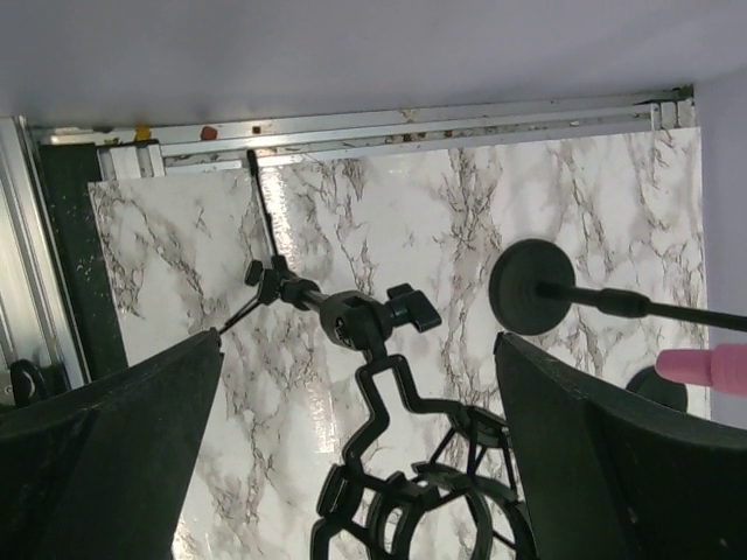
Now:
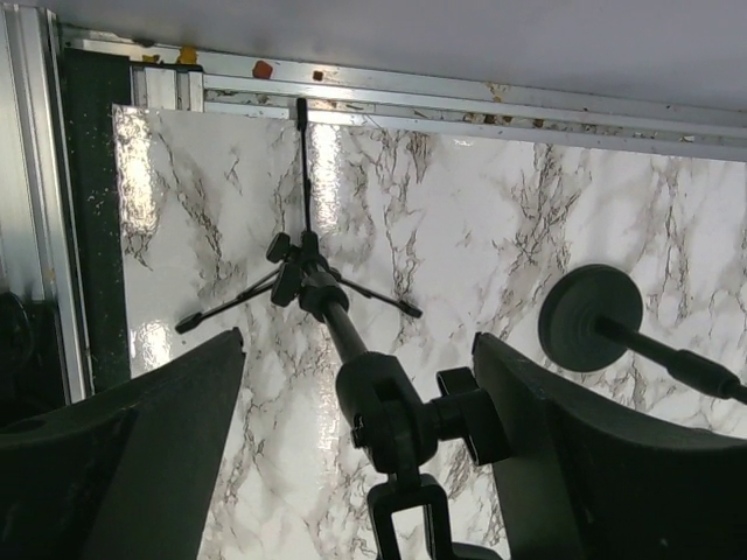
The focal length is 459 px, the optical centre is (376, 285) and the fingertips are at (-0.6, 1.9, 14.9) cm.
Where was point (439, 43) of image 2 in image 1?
[349, 84]
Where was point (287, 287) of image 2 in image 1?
[268, 291]
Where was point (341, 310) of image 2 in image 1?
[315, 292]
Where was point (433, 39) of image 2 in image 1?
[344, 82]
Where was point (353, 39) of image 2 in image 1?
[279, 94]
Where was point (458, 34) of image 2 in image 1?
[362, 74]
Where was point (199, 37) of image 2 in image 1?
[149, 117]
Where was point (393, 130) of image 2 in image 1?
[329, 160]
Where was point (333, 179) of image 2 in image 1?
[286, 210]
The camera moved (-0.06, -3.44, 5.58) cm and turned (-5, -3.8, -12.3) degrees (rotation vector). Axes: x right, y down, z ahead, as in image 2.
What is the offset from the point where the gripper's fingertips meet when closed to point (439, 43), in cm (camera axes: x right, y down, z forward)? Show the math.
In image 1: (349, 84)
Lens distortion: small, but the parallax is too slight for a reliable depth
Depth by eye ≈ 27.9 cm
Right of the camera ≈ 3.9 cm
Down from the camera ≈ -14.9 cm
Offset = (right, down, depth) - fingertips = (3.9, -14.9, 27.9) - (-0.6, 1.9, 14.9) = (4.5, -16.8, 13.0) cm
Would the fingertips close on that exact spot? no
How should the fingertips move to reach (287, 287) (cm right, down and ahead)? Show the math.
In image 1: (268, 291)
Lens distortion: small
Without the rotation = (268, 291) rotated by (5, 3.8, 12.3) degrees = (304, 232)
Disparity in y = 232 - 287 = -55 px
Pixels from centre = 232 - 285 = -53 px
Depth = (focal length × move down - pixels from centre × move ahead) / disparity = (459 × (-3.44) - (-53) × 5.58) / (-55) = (-1578.96 - (-295.74)) / (-55) = -1283.22 / (-55) = 23.3 cm
Right of the camera = (x - centre x) × depth / focal length = (287 - 376) × 23.3 / 459 = -4.5 cm
Down from the camera = (y - centre y) × depth / focal length = (287 - 285) × 23.3 / 459 = 0.1 cm
Offset = (right, down, depth) - fingertips = (-4.5, 0.1, 23.3) - (-0.6, 1.9, 14.9) = (-3.9, -1.8, 8.4) cm
Would the fingertips close on that exact spot? no
